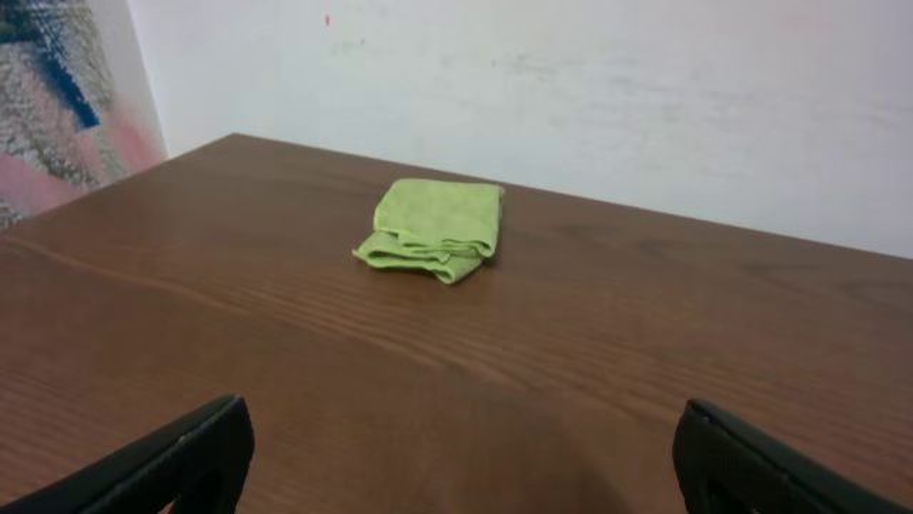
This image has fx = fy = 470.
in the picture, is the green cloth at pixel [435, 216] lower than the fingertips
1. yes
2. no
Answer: 2. no
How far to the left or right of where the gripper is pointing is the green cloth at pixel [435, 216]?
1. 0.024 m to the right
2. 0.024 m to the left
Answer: 2. 0.024 m to the left
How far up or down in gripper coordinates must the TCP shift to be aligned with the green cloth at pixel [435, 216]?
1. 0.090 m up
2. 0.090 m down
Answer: 2. 0.090 m down
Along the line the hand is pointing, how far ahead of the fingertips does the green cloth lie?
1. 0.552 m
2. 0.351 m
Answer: 2. 0.351 m
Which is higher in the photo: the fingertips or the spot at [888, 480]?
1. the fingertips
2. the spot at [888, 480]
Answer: 1. the fingertips
